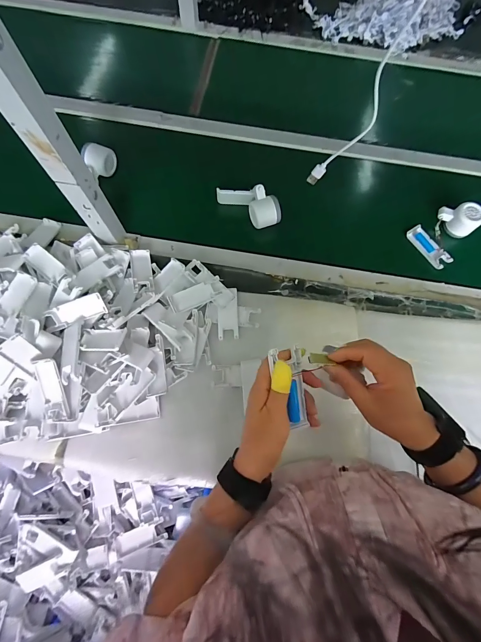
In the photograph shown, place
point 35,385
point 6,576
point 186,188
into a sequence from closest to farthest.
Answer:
point 35,385 < point 6,576 < point 186,188

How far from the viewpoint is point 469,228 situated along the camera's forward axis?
66.1 cm

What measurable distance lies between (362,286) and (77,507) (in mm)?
735

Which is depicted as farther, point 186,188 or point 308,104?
point 308,104

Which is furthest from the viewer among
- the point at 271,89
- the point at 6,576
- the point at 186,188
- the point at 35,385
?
the point at 271,89

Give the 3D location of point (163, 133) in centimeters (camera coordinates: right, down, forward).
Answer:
(-18.7, -45.3, 75.4)

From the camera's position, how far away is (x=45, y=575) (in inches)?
22.50

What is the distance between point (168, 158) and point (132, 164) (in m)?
0.090

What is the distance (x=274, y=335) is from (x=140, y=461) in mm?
328

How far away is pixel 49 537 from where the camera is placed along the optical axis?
0.582 metres

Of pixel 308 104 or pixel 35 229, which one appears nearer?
pixel 35 229

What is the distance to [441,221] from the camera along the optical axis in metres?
0.681

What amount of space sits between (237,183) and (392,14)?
2.007 feet

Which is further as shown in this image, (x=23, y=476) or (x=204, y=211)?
(x=204, y=211)

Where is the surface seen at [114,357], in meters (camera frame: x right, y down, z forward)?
(-0.207, 0.059, 0.510)

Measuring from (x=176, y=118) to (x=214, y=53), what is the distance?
25.6cm

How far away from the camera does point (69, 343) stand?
527 mm

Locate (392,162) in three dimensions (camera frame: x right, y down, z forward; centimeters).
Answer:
(34.1, -35.7, 70.0)

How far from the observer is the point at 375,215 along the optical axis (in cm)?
71.9

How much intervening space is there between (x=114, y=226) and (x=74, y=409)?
1.122 ft

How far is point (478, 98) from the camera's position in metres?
1.550

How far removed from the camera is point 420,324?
620 mm

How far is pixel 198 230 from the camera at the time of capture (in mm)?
858
